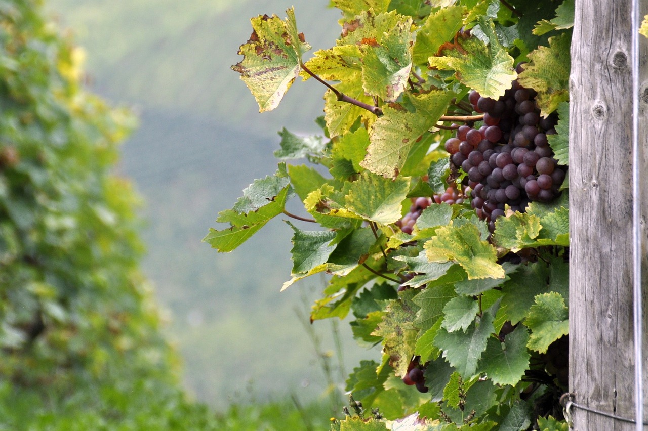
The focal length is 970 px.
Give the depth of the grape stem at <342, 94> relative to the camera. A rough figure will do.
83 cm
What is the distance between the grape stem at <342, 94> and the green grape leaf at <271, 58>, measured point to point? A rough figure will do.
7 cm
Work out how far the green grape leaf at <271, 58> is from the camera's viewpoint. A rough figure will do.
82 cm
